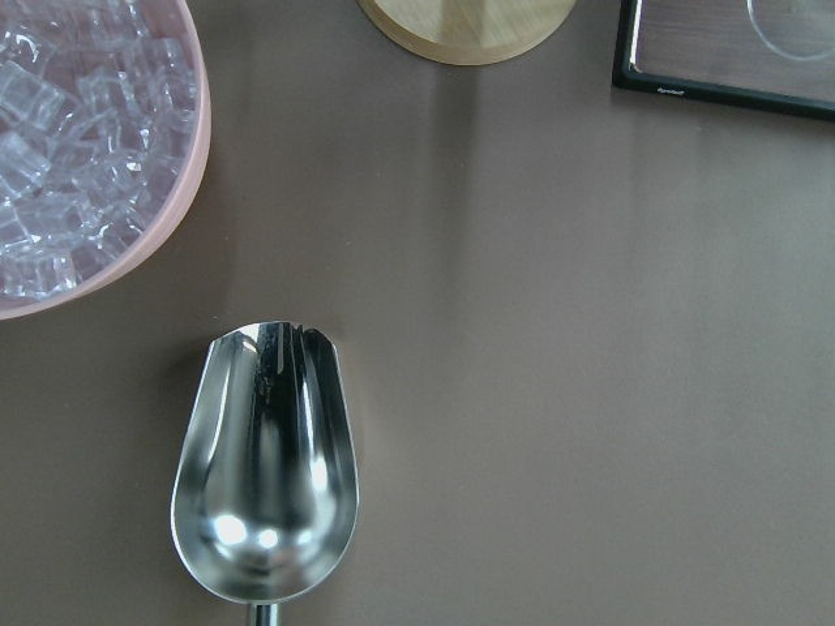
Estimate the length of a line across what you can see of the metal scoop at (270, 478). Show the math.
Actual span ≈ 14.4 cm
Endpoints: (242, 601), (305, 329)
Span in pixels = sqrt((305 - 242)^2 + (601 - 329)^2) = 279 px
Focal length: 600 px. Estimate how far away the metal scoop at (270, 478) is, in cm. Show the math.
Distance from the camera = focal length * actual span / span in pixels = 600 * 14.4 / 279 = 31.0 cm
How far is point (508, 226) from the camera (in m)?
0.362
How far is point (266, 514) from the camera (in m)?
0.324
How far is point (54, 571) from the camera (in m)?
0.343
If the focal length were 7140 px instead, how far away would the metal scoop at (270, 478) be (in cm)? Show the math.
Distance from the camera = focal length * actual span / span in pixels = 7140 * 14.4 / 279 = 368.5 cm
